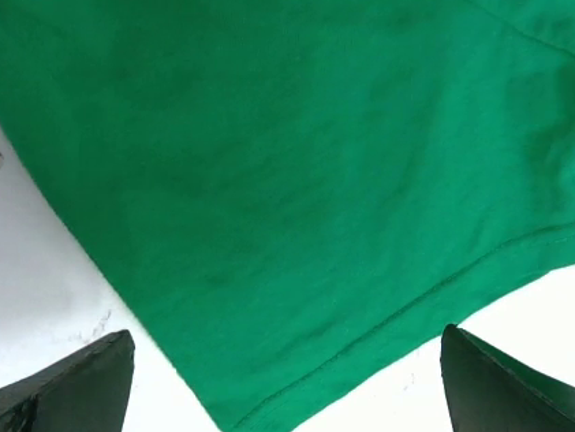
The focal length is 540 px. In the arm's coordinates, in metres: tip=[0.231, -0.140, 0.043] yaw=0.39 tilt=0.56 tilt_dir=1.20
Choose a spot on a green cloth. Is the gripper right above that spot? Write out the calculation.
Green cloth: pixel (312, 152)
Spot straight below the gripper: (242, 288)
Gap right in the image ~ 0.024 m
Gap up in the image ~ 0.043 m
Image right, in the arm's axes = (cos(yaw), sin(yaw)) = (cos(0.39), sin(0.39)) = (0.925, 0.380)
Image up, in the arm's axes = (-sin(yaw), cos(yaw)) = (-0.380, 0.925)
Move = gap right * image right + gap up * image up = 0.024 * (0.925, 0.380) + 0.043 * (-0.380, 0.925) = (0.006, 0.049) m
New position = tip + move = (0.231, -0.140) + (0.006, 0.049) = (0.237, -0.091) m
Distance to move = sqrt(0.006**2 + 0.049**2) = 0.049 m
Lined up (within 0.02 m)? 0.049 >= 0.02, so no
